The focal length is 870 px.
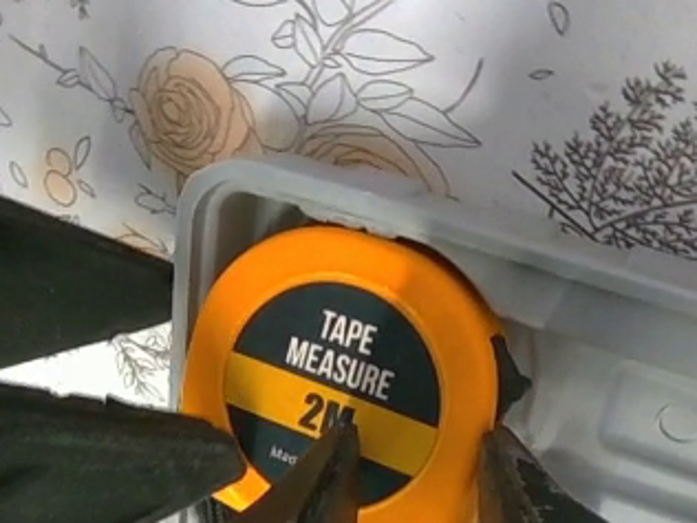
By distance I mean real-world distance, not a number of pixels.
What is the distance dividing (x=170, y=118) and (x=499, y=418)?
0.09m

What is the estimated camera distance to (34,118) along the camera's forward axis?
20.2 centimetres

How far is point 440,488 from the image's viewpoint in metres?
0.14

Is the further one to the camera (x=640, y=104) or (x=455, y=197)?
(x=455, y=197)

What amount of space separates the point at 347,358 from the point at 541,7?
0.221 ft

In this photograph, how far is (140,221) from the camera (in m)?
0.20

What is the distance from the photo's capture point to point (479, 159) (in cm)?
15.9

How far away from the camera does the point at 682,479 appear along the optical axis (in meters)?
0.15

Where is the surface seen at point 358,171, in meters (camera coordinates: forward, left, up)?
(0.165, -0.002, 0.017)

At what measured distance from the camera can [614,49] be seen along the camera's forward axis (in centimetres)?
14.3

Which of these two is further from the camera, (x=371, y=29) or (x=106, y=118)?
(x=106, y=118)

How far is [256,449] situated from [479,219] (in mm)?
57

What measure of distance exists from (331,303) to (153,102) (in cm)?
6.6

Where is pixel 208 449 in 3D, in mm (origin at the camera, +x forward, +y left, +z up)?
(148, 24, -32)

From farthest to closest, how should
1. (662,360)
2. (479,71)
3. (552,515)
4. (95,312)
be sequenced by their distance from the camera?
(95,312)
(479,71)
(662,360)
(552,515)

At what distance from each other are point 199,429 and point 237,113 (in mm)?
65

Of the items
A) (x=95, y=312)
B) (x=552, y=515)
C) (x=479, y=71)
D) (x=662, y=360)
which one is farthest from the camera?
(x=95, y=312)

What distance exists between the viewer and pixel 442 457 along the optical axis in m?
0.14

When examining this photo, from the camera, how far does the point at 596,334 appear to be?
13.8 cm

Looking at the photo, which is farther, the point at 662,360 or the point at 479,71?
the point at 479,71

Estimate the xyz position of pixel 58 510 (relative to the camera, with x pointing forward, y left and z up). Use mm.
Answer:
(140, 46, -40)

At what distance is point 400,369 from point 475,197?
38mm

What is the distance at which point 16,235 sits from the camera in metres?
0.17
